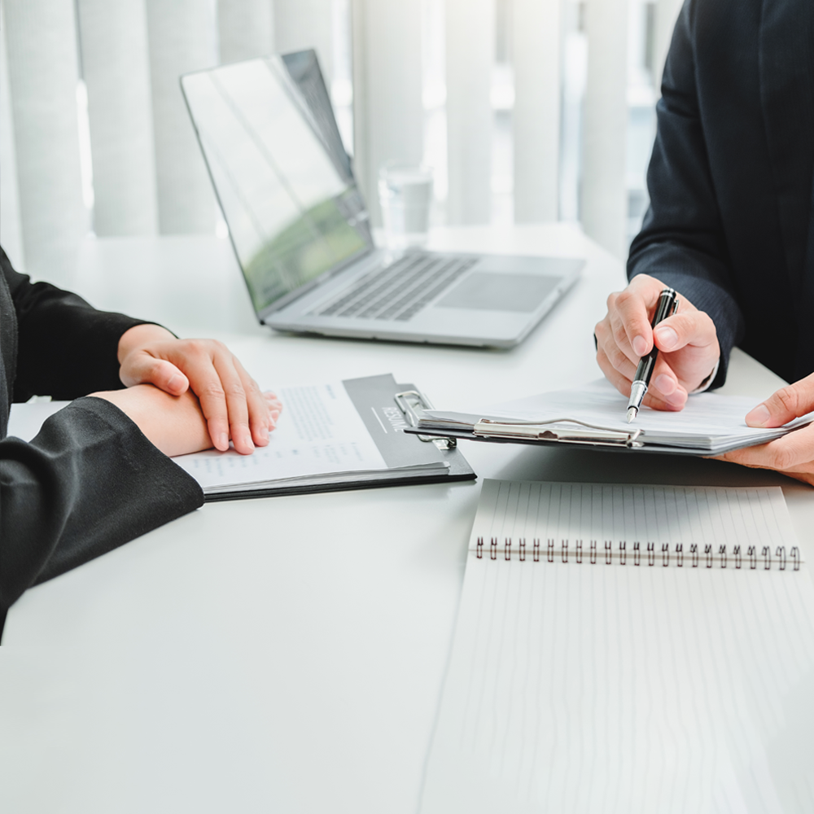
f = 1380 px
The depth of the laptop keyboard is 140.0 centimetres.
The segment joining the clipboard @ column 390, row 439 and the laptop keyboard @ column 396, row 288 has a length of 43.5 centimetres.
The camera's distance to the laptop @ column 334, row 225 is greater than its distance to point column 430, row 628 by 69.6 centimetres.
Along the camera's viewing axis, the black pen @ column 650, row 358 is 99.3 centimetres out.
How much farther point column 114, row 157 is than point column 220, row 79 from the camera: 52.0 centimetres.
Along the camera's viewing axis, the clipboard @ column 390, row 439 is 98.9 centimetres out.
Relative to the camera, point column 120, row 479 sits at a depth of 88.2 centimetres.
